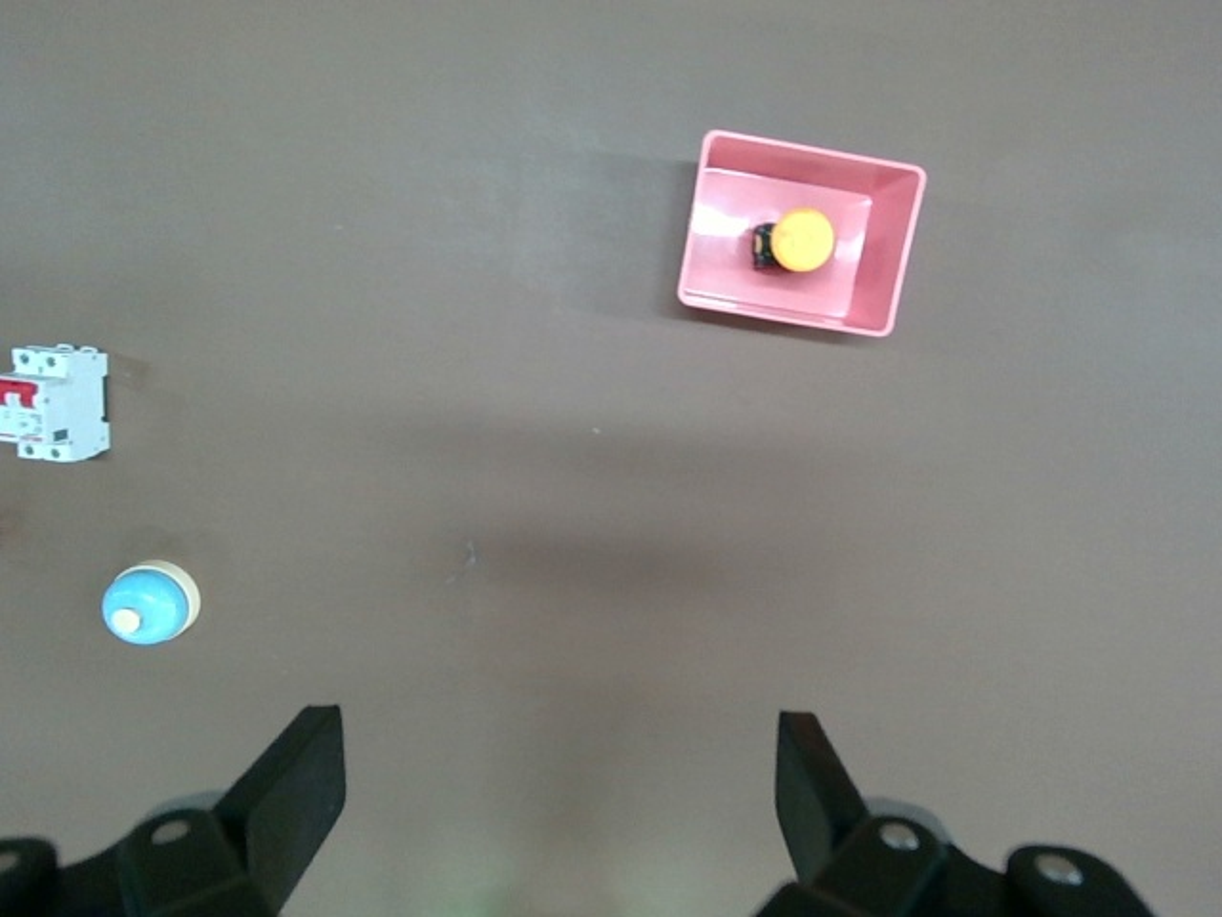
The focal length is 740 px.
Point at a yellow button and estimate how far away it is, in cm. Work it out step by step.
Location: (804, 237)
Endpoints: (770, 240), (833, 240)
Size in the image = 833 - 770 = 63 px
True size ≈ 4.0 cm
Depth = focal length * true size / size in the image = 740 * 4.0 / 63 = 47.0 cm
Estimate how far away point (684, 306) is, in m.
0.552
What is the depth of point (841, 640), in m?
0.613
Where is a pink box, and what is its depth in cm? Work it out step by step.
Location: (753, 180)
Endpoints: (692, 216), (908, 254)
Size in the image = sqrt((908 - 692)^2 + (254 - 216)^2) = 219 px
True size ≈ 15.2 cm
Depth = focal length * true size / size in the image = 740 * 15.2 / 219 = 51.4 cm
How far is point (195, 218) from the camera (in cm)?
52.7
